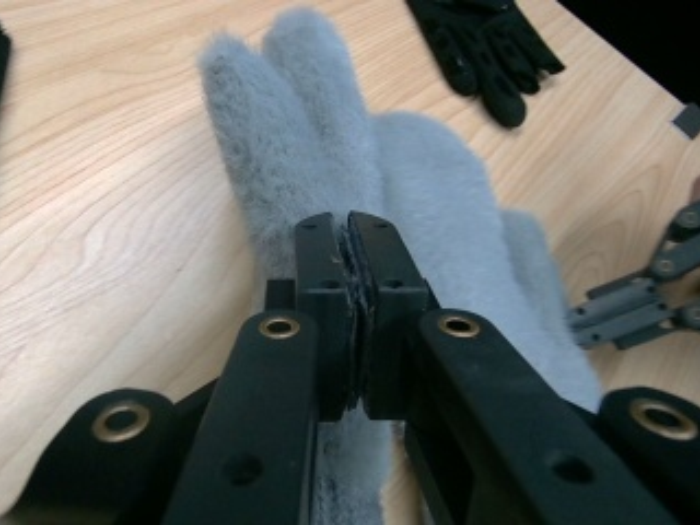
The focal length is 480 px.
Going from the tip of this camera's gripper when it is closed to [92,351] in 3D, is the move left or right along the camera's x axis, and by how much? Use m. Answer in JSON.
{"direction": "left", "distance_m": 0.091}

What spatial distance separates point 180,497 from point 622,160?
37.4cm

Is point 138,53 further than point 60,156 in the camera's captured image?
Yes

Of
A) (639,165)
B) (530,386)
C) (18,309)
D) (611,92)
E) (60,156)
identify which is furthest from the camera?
(611,92)

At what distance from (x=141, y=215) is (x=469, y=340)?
15.8 cm

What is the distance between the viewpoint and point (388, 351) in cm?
8.7

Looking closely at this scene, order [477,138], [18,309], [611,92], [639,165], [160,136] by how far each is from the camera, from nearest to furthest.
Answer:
[18,309], [160,136], [477,138], [639,165], [611,92]

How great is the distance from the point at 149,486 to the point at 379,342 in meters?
0.046

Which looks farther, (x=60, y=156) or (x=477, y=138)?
(x=477, y=138)

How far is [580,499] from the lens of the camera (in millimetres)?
48

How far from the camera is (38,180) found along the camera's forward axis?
0.179 metres

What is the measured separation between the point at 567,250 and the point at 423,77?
0.139 metres

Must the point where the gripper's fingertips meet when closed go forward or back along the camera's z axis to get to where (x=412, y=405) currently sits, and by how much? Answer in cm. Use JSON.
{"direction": "back", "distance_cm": 2.9}

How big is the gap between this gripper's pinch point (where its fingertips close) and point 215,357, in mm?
84

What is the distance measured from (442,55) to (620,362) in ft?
0.690

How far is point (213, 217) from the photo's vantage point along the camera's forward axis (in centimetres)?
20.1

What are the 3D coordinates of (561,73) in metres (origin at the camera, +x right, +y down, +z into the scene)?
(0.159, -0.144, 0.374)

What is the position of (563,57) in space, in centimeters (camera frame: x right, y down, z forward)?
(16.7, -16.1, 38.7)

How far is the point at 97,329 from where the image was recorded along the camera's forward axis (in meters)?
0.162

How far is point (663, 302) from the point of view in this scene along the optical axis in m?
0.197

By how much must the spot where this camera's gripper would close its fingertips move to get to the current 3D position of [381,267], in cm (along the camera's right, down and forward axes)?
(0.6, -0.5, -2.0)

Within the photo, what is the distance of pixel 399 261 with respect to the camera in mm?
96

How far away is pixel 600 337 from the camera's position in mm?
205

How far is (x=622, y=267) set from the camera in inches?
11.34

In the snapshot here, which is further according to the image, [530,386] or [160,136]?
[160,136]

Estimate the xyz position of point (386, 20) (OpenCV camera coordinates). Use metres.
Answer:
(0.024, -0.166, 0.326)

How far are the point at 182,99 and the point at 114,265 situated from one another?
0.316 ft
